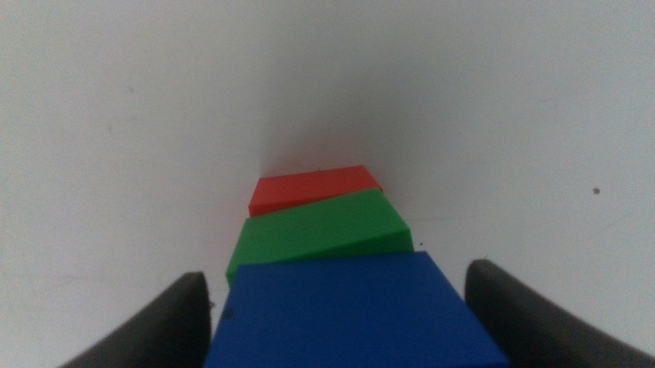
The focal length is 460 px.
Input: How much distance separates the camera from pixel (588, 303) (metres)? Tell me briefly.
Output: 0.233 metres from the camera.
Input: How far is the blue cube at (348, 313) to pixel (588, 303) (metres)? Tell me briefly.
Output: About 0.187 metres apart.
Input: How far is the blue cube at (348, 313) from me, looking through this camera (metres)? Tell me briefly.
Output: 0.098 metres.
